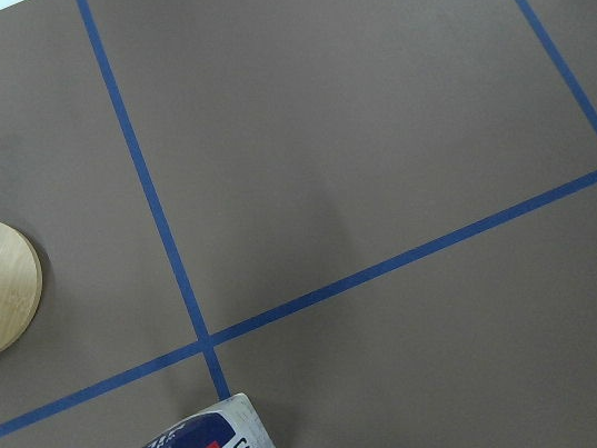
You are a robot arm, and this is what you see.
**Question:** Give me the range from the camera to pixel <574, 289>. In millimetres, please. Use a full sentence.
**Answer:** Looking through the camera, pixel <574, 289> is about 445 mm away.

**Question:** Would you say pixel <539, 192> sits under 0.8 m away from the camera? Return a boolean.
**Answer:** True

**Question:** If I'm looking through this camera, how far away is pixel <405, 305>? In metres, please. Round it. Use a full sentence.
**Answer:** Looking through the camera, pixel <405, 305> is about 0.45 m away.

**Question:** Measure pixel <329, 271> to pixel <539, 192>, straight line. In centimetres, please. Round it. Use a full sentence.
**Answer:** Pixel <329, 271> and pixel <539, 192> sit about 20 cm from each other.

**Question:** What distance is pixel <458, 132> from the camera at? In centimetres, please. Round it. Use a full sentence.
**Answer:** Looking through the camera, pixel <458, 132> is about 48 cm away.

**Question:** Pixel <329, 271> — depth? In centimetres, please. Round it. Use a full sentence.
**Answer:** The z-distance from the camera to pixel <329, 271> is 46 cm.

